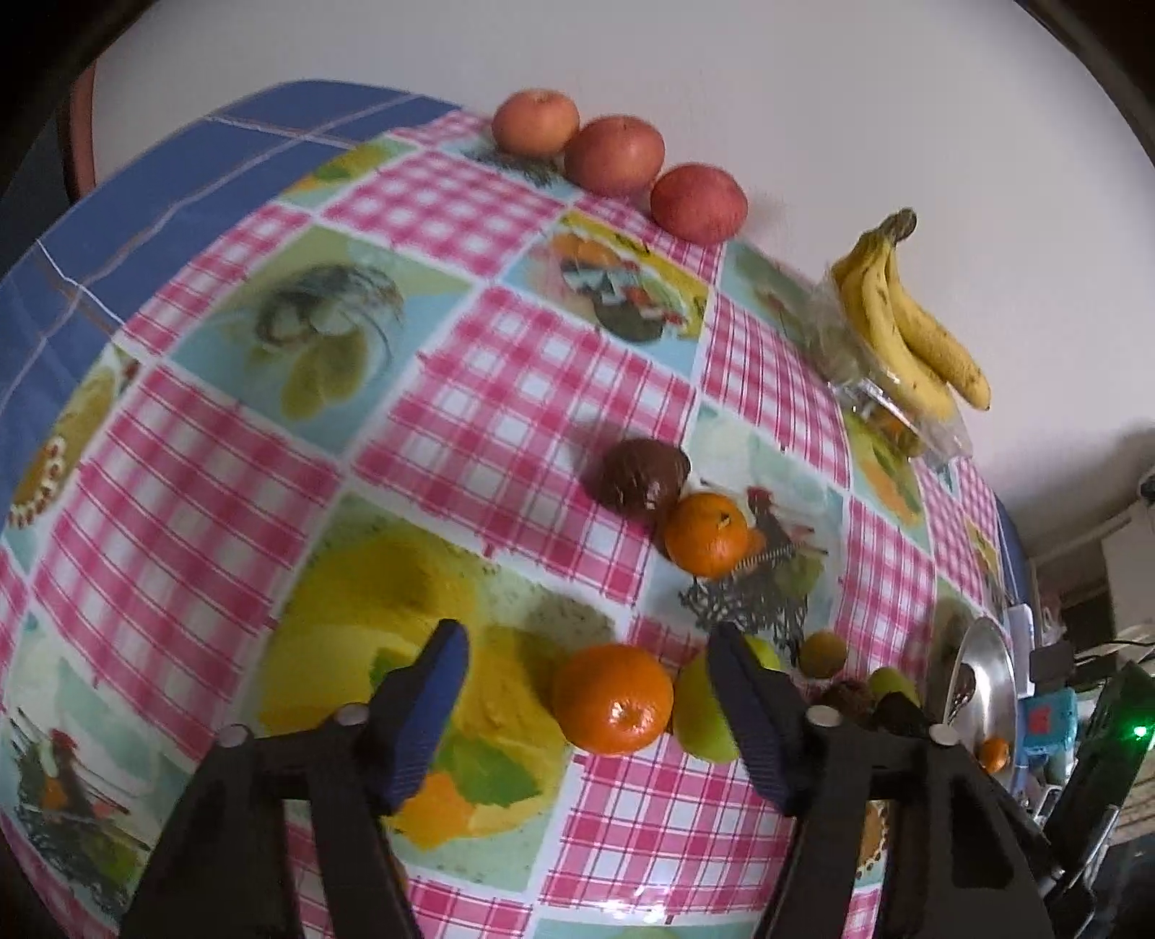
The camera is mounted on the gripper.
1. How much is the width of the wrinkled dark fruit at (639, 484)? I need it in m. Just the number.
0.031
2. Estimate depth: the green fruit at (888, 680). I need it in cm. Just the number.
18.5
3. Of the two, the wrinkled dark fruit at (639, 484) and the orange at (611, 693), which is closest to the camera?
orange
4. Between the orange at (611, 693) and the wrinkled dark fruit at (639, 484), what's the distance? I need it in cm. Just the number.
7.4
